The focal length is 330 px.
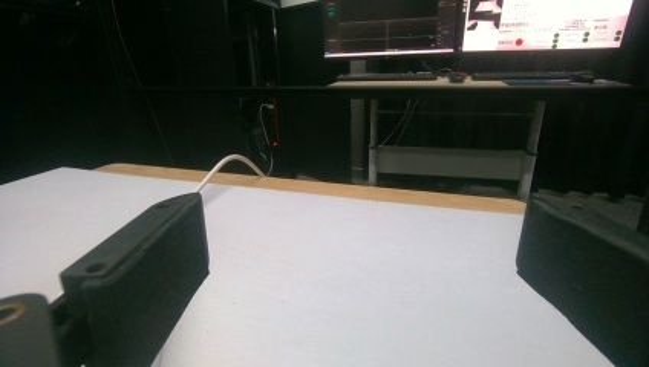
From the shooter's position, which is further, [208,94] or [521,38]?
[521,38]

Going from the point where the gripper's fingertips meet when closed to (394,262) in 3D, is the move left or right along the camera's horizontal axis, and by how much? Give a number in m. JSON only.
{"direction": "right", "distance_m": 0.059}

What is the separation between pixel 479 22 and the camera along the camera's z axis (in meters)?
1.533

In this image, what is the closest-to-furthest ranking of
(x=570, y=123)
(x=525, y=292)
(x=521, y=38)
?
(x=525, y=292)
(x=521, y=38)
(x=570, y=123)

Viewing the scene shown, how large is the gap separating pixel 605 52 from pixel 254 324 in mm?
1871

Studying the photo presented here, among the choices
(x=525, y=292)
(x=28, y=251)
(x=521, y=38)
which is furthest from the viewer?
(x=521, y=38)

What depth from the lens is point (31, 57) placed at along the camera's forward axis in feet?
3.782

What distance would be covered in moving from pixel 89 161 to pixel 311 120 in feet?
4.357

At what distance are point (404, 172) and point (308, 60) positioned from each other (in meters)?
0.966

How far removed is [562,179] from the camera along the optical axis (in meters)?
2.089

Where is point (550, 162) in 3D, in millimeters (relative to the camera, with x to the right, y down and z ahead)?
(1430, -128, 2088)

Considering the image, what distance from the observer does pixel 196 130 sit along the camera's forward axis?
67.35 inches

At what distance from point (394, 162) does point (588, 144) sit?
1.188m

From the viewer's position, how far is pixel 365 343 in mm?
231

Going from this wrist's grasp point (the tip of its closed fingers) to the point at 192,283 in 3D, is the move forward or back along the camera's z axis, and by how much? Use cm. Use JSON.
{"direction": "back", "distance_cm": 2.9}

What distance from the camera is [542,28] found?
4.757 ft

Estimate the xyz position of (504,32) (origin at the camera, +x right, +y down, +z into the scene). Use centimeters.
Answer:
(82.4, -68.8, 151.0)

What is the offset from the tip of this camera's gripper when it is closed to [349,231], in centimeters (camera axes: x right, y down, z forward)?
(2.1, 4.9, 27.1)

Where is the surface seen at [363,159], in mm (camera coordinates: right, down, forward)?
(269, -158, 2268)

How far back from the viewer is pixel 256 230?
38.9 centimetres

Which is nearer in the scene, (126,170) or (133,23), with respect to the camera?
(126,170)

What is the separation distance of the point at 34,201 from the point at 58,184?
0.071 meters

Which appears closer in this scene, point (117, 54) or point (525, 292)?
point (525, 292)

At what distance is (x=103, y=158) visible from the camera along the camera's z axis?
1401mm

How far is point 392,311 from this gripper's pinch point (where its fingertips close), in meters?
0.181

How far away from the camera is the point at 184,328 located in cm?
24.7

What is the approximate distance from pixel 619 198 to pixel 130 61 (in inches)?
107.70
